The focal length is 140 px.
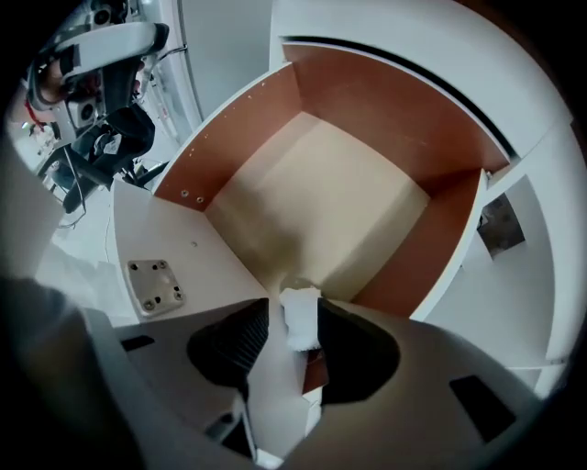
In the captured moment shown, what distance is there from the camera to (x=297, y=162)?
0.203 meters

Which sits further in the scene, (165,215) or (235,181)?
(235,181)

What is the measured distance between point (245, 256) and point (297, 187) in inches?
5.20

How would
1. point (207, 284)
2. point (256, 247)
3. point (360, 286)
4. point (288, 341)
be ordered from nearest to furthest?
point (207, 284), point (288, 341), point (360, 286), point (256, 247)

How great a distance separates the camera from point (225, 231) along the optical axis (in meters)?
0.220

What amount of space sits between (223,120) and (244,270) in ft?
0.687

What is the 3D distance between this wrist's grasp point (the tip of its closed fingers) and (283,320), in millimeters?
91

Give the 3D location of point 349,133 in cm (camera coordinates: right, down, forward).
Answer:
(9.3, -16.2, 18.8)

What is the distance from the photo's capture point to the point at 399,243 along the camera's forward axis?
16.1 cm

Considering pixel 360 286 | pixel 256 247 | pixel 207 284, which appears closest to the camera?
pixel 207 284

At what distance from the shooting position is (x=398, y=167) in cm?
16.9

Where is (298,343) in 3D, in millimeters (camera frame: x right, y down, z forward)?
(7, 132, 139)

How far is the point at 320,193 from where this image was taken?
7.54 inches

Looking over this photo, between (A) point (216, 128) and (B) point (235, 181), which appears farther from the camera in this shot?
(B) point (235, 181)

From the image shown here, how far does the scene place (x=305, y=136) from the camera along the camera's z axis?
0.206 meters

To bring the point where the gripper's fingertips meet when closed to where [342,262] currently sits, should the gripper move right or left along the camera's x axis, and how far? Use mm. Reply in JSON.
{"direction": "right", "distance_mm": 73}

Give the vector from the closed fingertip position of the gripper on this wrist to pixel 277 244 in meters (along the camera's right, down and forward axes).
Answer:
(-0.015, -0.036, 0.092)

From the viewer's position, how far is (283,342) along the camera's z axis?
0.441 ft

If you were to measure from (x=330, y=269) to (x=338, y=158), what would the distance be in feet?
0.538

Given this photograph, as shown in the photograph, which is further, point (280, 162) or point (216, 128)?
point (280, 162)

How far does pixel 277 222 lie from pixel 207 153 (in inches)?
5.55

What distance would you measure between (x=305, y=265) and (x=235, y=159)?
0.660 ft

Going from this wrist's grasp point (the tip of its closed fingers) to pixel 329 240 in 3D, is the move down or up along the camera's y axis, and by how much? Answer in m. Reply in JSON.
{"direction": "up", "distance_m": 0.042}

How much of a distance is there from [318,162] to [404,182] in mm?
134

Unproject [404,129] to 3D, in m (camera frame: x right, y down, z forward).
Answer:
(0.133, -0.123, 0.115)

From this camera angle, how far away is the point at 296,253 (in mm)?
191

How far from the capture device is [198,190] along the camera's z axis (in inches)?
7.58
